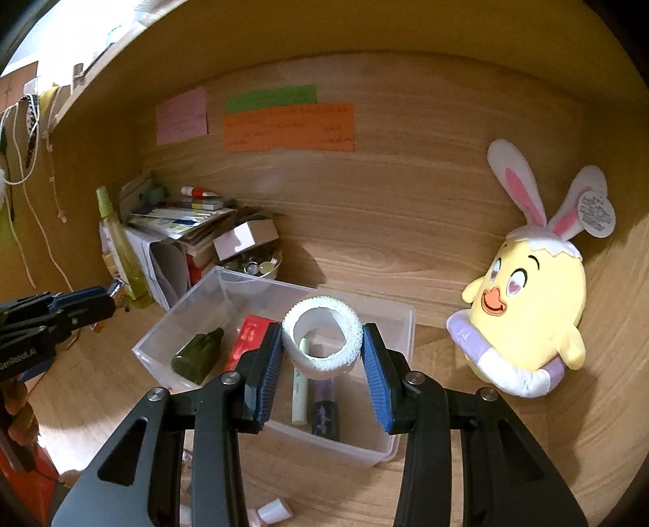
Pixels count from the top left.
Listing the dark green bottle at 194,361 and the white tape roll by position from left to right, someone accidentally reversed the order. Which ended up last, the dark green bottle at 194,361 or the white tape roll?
the dark green bottle
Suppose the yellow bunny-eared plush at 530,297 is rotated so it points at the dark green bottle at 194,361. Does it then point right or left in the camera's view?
left
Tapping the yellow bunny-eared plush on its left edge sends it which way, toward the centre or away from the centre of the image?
away from the centre
